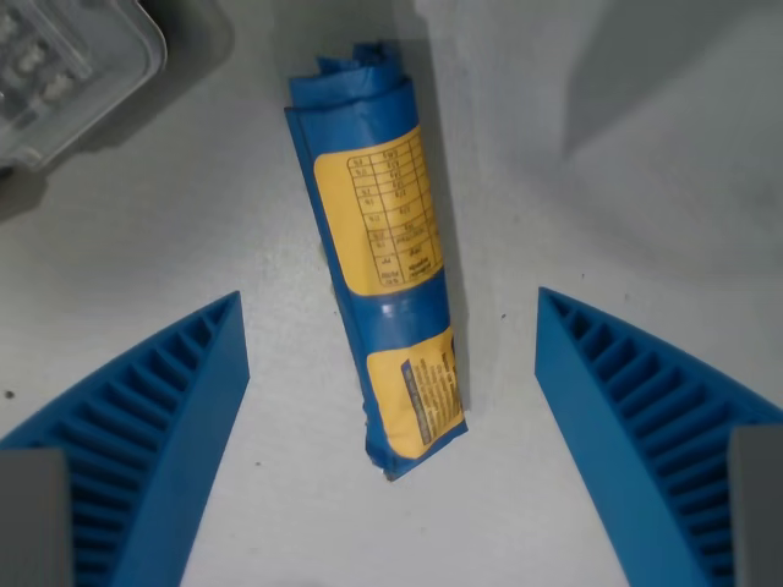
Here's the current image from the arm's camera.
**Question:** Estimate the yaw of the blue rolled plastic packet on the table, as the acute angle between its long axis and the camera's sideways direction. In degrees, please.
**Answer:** 80

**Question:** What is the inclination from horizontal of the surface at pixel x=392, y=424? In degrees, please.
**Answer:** 16

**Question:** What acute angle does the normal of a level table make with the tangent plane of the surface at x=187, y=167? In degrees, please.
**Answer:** 90

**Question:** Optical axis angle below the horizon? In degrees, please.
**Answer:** 64

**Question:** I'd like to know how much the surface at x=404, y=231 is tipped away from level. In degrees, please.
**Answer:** 17

